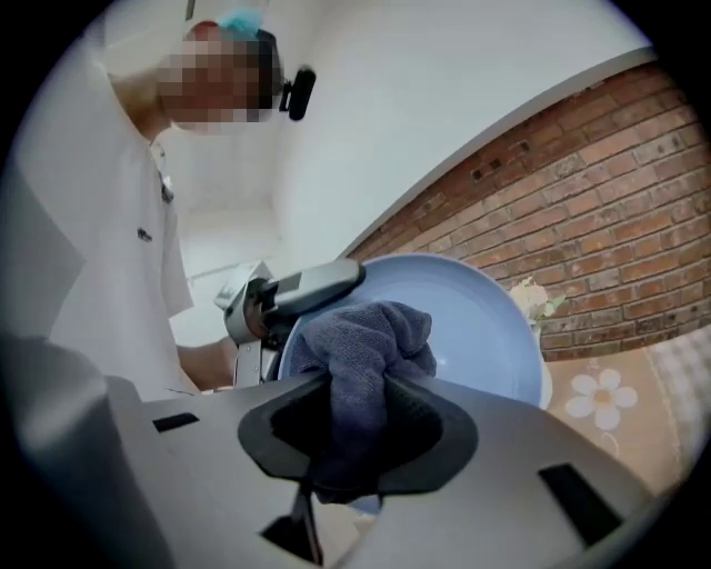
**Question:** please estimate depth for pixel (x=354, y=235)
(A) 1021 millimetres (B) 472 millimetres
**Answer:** A

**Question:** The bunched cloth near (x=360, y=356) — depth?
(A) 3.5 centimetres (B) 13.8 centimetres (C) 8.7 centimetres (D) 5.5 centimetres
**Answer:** C

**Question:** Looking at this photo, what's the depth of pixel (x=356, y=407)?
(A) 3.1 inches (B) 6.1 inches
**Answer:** A

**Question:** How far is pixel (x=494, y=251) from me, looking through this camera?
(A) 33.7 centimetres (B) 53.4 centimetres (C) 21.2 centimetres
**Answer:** B

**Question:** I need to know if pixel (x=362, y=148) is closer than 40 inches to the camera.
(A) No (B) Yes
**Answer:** B

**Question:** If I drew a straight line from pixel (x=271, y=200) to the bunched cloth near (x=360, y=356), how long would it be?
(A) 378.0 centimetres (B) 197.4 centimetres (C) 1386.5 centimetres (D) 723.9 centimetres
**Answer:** A

